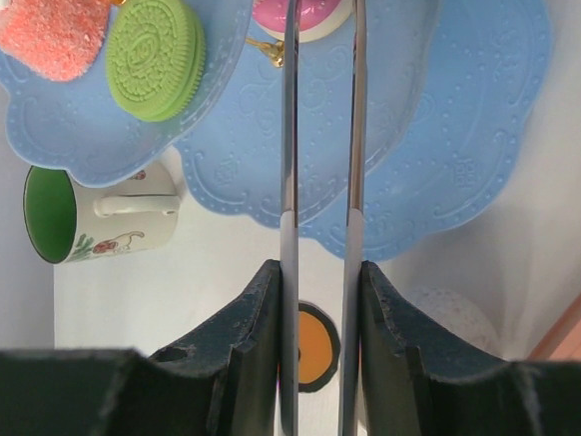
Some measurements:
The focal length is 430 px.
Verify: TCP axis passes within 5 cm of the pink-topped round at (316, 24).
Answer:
yes
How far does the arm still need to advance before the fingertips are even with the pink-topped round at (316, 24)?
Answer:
That'd be 5.2 in.
